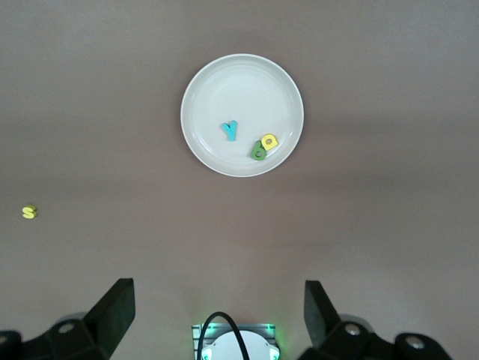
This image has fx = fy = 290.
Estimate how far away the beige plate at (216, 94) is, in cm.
46.7
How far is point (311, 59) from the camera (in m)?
0.455
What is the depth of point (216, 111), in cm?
48.1
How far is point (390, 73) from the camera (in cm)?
46.5
